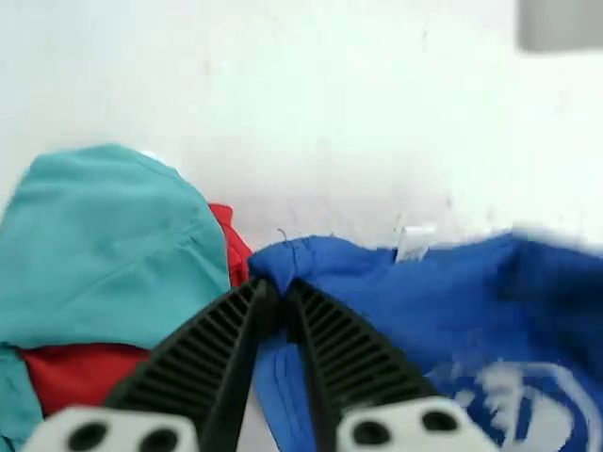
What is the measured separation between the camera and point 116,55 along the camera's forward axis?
1.397 feet

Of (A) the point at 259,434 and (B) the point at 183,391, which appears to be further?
(A) the point at 259,434

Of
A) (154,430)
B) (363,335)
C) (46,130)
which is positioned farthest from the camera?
(46,130)

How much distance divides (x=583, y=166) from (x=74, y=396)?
39.7cm

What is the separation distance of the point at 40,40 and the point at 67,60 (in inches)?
1.79

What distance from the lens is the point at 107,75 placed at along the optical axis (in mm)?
421

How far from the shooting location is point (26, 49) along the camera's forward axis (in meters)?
0.445

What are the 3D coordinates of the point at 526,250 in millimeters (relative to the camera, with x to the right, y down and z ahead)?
(119, 13, 226)

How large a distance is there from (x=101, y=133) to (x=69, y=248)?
0.563ft

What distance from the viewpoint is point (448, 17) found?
0.386 metres

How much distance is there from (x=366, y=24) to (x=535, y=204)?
8.58 inches

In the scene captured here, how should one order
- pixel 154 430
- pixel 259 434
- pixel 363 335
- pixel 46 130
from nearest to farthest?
1. pixel 154 430
2. pixel 363 335
3. pixel 259 434
4. pixel 46 130

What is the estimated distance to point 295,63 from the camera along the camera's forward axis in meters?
0.395

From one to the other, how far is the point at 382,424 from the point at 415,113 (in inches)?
13.14

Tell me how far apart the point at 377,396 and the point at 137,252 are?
0.233 meters

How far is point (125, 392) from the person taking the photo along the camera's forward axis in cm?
8.3

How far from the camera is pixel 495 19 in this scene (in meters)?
0.380

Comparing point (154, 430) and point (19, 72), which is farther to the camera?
point (19, 72)

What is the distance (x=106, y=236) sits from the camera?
27.9 cm

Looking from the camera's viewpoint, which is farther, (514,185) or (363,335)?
(514,185)

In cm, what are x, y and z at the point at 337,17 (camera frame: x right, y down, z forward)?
(3.4, -19.6, 40.1)

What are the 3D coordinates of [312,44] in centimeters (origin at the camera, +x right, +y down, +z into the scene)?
(1.0, -16.9, 39.7)

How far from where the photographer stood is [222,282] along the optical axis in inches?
12.15
